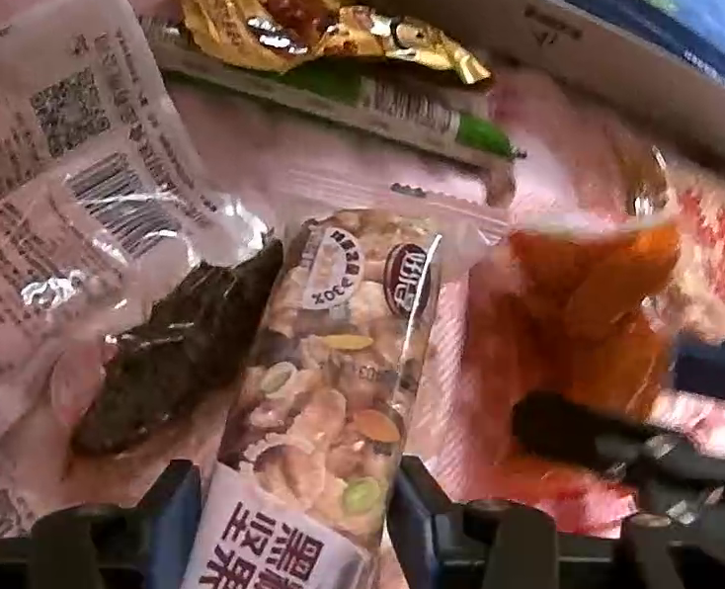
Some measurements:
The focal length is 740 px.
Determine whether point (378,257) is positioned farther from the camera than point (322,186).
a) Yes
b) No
b
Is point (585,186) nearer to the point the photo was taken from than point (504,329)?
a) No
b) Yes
a
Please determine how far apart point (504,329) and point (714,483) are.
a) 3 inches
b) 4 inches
b
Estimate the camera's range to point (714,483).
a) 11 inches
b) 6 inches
b
